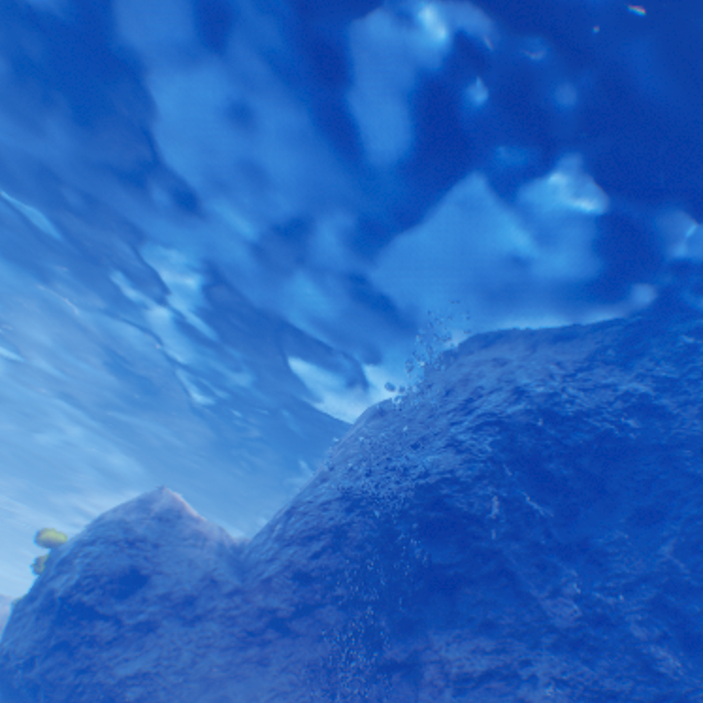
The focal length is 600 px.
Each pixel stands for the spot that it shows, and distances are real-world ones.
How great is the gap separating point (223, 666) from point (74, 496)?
20.0 m

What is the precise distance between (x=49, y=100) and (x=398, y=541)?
28.2 feet

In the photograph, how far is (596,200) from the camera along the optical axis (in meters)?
9.02

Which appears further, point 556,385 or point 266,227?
point 266,227

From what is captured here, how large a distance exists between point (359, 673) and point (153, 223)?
8.56 metres

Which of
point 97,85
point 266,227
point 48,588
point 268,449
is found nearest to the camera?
point 48,588

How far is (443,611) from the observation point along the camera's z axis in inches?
327

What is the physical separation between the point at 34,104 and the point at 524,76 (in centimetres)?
741

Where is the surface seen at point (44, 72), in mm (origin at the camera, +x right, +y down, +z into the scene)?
(-4489, -3960, 9796)

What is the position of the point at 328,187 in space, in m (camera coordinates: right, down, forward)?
(-0.34, -2.47, 10.04)

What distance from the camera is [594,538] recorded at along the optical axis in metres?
8.78

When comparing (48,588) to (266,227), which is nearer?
(48,588)

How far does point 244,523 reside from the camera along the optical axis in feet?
75.4

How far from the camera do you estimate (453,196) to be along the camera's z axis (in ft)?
31.5

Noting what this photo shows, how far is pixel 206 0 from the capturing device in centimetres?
841

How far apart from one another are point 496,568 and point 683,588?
277 centimetres

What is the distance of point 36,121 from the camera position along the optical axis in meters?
10.5

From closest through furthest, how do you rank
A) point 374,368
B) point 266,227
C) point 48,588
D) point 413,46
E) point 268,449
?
1. point 413,46
2. point 48,588
3. point 266,227
4. point 374,368
5. point 268,449

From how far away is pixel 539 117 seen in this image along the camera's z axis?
8.37 meters

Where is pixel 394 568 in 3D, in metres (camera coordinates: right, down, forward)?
(0.65, 3.24, 8.52)

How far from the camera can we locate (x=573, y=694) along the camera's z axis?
737 cm

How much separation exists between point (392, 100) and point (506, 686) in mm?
8008

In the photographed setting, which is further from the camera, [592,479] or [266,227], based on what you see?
[266,227]
